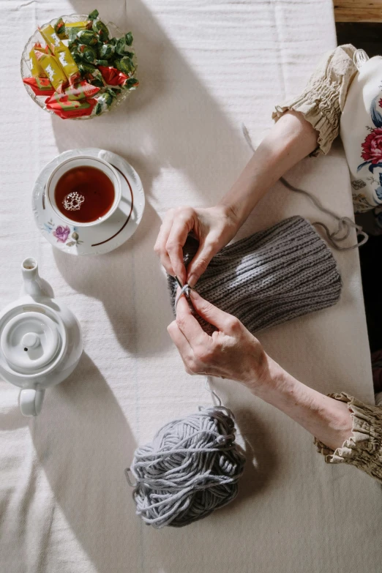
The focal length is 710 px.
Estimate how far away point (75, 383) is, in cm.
89.4
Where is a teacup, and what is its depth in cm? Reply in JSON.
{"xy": [84, 190], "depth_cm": 90.6}
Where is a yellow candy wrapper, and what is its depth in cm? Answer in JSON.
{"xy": [61, 53], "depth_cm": 90.0}
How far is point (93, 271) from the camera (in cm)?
91.8
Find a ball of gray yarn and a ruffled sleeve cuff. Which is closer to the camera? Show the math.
Ball of gray yarn: at (188, 469), depth ~ 82.5 cm
Ruffled sleeve cuff: at (325, 96), depth ~ 91.1 cm
Compare the depths: 82.5 < 91.1
Closer to the camera: ball of gray yarn
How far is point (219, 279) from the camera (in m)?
0.89
